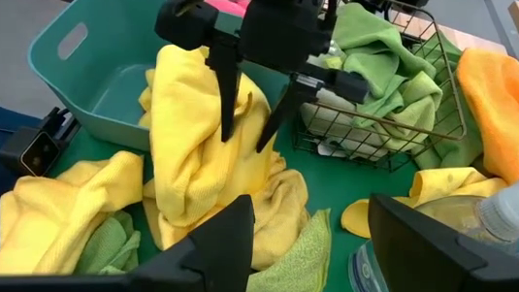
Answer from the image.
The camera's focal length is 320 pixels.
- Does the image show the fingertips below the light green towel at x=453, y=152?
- Yes
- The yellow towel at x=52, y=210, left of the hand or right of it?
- Left
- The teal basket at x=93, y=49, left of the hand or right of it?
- Left
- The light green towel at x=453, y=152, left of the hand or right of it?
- Right
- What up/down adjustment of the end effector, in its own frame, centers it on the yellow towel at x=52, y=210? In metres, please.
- 0.110 metres down
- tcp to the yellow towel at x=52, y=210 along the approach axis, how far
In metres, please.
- ~0.191 metres
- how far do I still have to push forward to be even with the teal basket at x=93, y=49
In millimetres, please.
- ~347 millimetres
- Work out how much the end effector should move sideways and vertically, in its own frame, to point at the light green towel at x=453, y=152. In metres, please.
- 0.254 metres right, then 0.102 metres down
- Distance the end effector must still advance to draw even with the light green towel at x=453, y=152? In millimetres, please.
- ~353 millimetres
